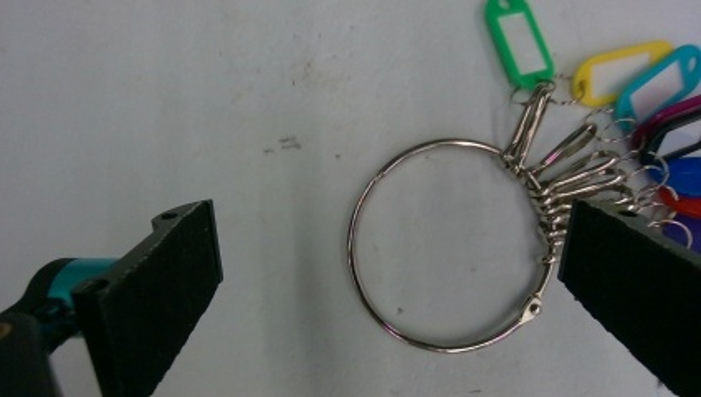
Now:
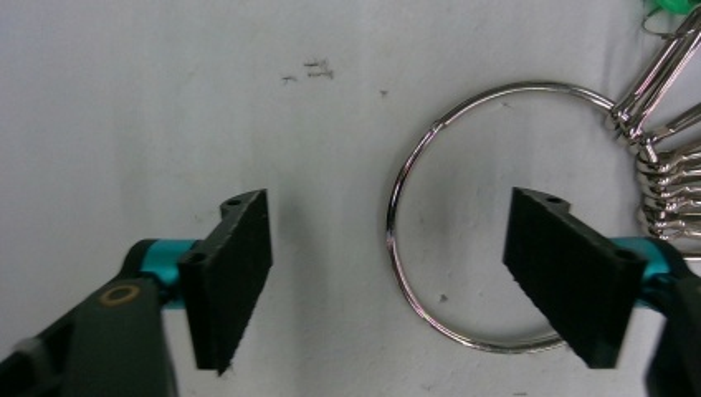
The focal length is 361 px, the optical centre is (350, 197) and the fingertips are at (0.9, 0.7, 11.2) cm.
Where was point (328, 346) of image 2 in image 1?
[308, 361]
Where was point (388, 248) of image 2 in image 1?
[350, 271]
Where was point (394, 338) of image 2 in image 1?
[363, 349]
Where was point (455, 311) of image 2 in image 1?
[411, 321]
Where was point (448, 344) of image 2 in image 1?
[409, 351]
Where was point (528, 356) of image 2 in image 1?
[476, 355]
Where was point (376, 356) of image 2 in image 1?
[349, 367]
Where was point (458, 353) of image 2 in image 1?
[418, 358]
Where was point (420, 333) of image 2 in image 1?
[385, 343]
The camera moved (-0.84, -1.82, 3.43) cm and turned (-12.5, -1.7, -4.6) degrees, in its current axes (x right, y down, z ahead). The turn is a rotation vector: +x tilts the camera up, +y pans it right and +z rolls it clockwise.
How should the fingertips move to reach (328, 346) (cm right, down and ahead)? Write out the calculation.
In image 1: (308, 361)
Lens distortion: small
With the camera's turn undone = (308, 361) rotated by (12.5, 1.7, 4.6) degrees = (312, 270)
Shift in y = 270 - 346 = -76 px
Pixels from centre = 270 - 197 = 73 px
Depth = (focal length · move down - pixels from centre · move ahead) / shift = (361 · (-1.82) - 73 · 3.43) / (-76) = (-657.02 - 250.39) / (-76) = -907.41 / (-76) = 11.9 cm
Right of the camera = (x - centre x) · depth / focal length = (328 - 350) · 11.9 / 361 = -0.7 cm
Down from the camera = (y - centre y) · depth / focal length = (346 - 197) · 11.9 / 361 = 4.9 cm
From the fingertips = (right, down, depth) - fingertips = (-0.7, 4.9, 11.9) - (0.9, 0.7, 11.2) = (-1.6, 4.2, 0.7) cm
Between the fingers? no
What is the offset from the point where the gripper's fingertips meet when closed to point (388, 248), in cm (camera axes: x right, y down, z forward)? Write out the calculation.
In image 1: (350, 271)
Lens distortion: small
With the camera's turn undone = (350, 271) rotated by (12.5, 1.7, 4.6) degrees = (358, 192)
Shift in y = 192 - 248 = -56 px
Pixels from centre = 192 - 197 = -5 px
Depth = (focal length · move down - pixels from centre · move ahead) / shift = (361 · (-1.82) - (-5) · 3.43) / (-56) = (-657.02 - (-17.15)) / (-56) = -639.87 / (-56) = 11.4 cm
Right of the camera = (x - centre x) · depth / focal length = (388 - 350) · 11.4 / 361 = 1.2 cm
Down from the camera = (y - centre y) · depth / focal length = (248 - 197) · 11.4 / 361 = 1.6 cm
From the fingertips = (right, down, depth) - fingertips = (1.2, 1.6, 11.4) - (0.9, 0.7, 11.2) = (0.3, 0.9, 0.2) cm
Between the fingers? yes
